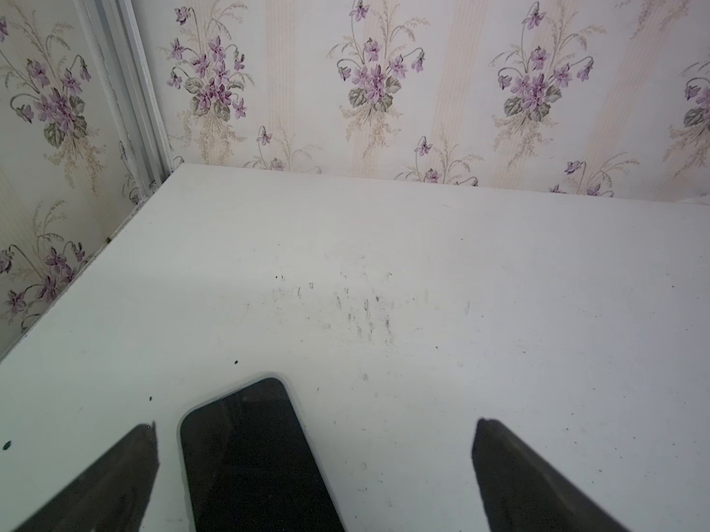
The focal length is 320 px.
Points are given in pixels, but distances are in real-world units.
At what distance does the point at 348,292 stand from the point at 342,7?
1.115 ft

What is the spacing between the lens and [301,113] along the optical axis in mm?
458

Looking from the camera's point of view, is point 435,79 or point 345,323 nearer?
point 345,323

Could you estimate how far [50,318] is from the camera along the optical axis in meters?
0.25

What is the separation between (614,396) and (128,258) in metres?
0.43

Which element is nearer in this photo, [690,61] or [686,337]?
[686,337]

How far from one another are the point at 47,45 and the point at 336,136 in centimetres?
34.3

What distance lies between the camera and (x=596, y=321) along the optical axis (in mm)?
317

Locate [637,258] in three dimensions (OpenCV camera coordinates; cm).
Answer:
(30.5, -0.9, 39.3)

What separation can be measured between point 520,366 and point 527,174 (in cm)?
33.6

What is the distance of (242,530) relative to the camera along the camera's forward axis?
0.17 m

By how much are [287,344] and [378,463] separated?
0.10 metres

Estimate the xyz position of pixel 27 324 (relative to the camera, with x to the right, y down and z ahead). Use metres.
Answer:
(-0.334, 0.056, 0.296)

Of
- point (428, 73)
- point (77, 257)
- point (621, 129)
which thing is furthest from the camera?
point (621, 129)

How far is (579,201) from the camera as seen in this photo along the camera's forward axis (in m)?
0.48

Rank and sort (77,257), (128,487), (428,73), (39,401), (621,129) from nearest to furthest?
(128,487) → (39,401) → (77,257) → (428,73) → (621,129)

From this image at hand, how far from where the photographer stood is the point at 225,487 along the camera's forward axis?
178 millimetres

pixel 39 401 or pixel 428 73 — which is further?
pixel 428 73

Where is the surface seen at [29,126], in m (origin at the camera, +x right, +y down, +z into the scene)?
(-0.326, -0.131, 0.286)

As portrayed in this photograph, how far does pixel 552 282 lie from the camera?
0.35 metres

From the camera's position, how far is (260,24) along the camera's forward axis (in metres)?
0.40

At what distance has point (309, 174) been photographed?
475 mm

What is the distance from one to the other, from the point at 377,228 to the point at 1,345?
394mm
